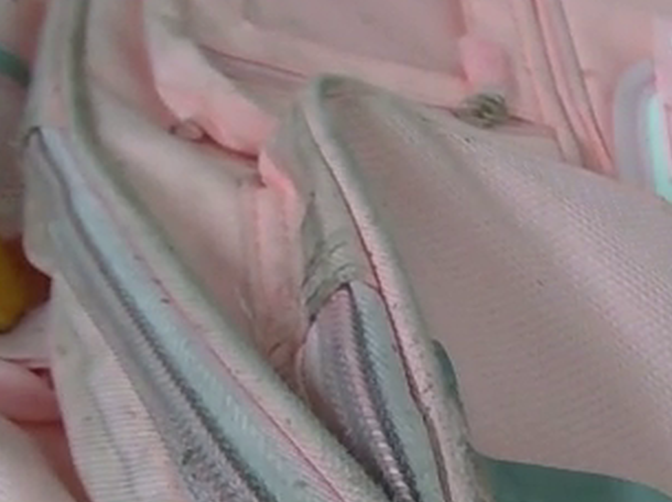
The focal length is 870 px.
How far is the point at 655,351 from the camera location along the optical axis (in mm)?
193

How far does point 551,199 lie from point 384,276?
93 millimetres

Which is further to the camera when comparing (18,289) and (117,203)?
(18,289)

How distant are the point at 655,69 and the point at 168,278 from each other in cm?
19.0

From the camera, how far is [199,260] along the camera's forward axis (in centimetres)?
16.1

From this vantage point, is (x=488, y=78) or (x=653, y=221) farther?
(x=488, y=78)

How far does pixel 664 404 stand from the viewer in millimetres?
188

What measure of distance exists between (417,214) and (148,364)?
2.86 inches

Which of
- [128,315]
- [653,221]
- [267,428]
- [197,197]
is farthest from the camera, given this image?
[653,221]

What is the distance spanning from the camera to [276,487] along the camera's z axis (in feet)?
0.349

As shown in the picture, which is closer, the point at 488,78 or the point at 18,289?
the point at 18,289

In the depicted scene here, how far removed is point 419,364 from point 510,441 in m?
0.071

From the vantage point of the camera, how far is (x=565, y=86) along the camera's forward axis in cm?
26.4

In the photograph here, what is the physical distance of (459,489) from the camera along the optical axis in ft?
0.320

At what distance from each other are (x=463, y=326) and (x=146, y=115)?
83 millimetres

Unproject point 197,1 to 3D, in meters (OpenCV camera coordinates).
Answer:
(-0.034, -0.063, 0.240)

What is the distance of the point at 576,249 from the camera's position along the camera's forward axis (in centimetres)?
19.8

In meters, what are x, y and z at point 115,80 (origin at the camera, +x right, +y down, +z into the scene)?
(-0.048, -0.037, 0.207)

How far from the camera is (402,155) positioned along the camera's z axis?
18.7 cm

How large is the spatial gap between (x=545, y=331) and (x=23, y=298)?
0.111 metres

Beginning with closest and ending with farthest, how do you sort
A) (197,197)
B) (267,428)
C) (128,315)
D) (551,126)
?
1. (267,428)
2. (128,315)
3. (197,197)
4. (551,126)

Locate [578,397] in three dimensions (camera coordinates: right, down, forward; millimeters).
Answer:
(53, 32, 182)

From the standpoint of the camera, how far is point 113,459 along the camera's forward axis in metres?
0.138
